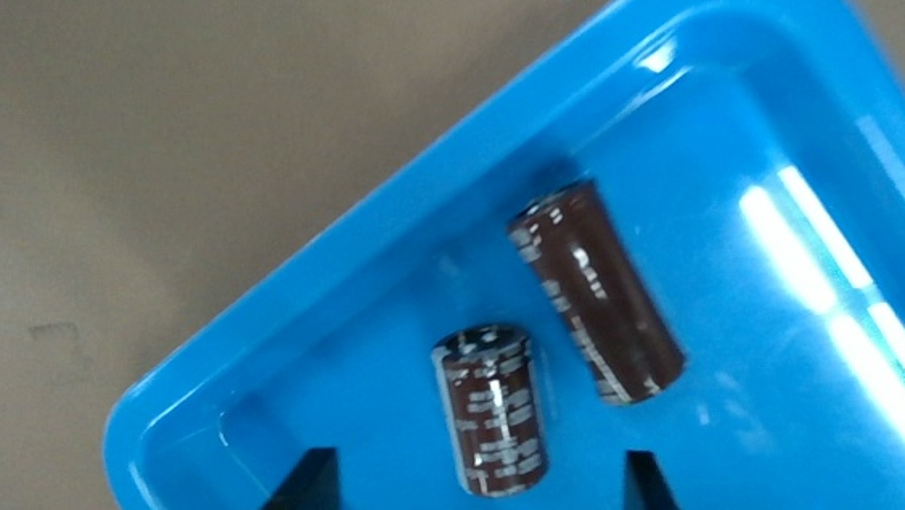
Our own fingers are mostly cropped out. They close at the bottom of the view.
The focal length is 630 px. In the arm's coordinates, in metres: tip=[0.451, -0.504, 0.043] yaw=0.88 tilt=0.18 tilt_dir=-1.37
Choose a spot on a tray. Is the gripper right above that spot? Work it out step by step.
Tray: at (404, 189)
Where the gripper would land: (491, 458)
Error right in the picture: about -0.020 m
Error up in the picture: about 0.079 m
Picture right, in the arm's axes = (cos(yaw), sin(yaw)) = (cos(0.88), sin(0.88)) = (0.637, 0.771)
Picture up, in the arm's axes = (-sin(yaw), cos(yaw)) = (-0.771, 0.637)
Move = error right * picture right + error up * picture up = -0.020 * (0.637, 0.771) + 0.079 * (-0.771, 0.637) = (-0.074, 0.035) m
New position = tip + move = (0.451, -0.504) + (-0.074, 0.035) = (0.377, -0.469) m
Length of the move = sqrt((-0.074)^2 + 0.035^2) = 0.082 m
Lined up (within 0.02 m)? 0.082 >= 0.02, so no
